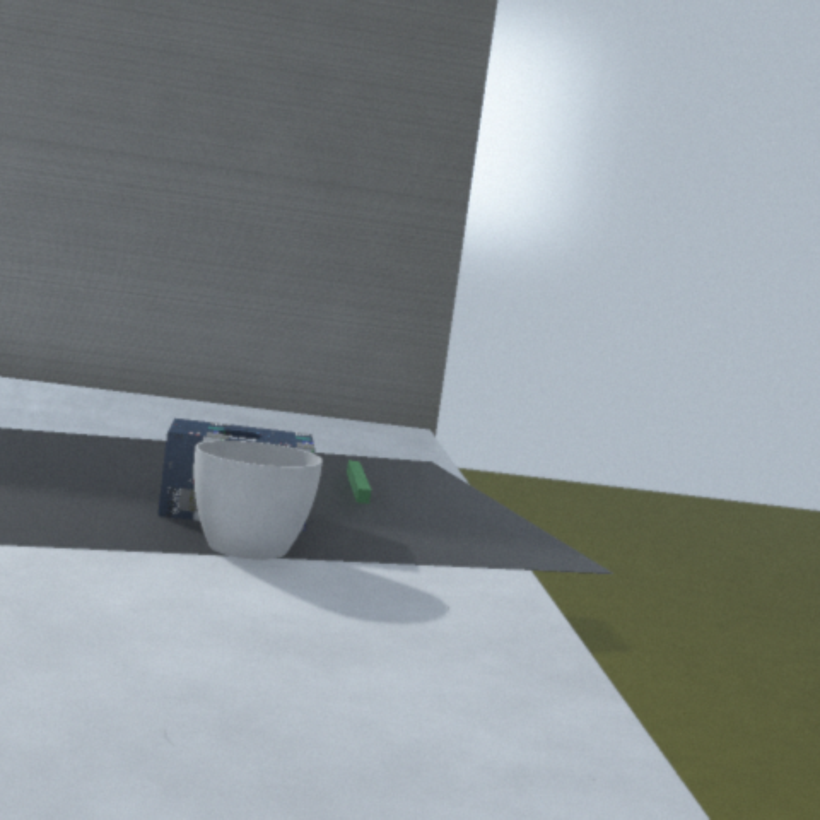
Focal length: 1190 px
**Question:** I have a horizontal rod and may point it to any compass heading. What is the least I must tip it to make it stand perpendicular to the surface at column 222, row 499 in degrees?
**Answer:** 11

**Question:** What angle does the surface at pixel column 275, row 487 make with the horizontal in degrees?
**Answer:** 85

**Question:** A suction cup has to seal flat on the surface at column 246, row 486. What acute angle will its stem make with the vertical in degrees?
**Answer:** 85

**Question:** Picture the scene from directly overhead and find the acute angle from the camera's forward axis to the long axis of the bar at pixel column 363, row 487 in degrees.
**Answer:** 8

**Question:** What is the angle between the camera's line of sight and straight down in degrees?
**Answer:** 83

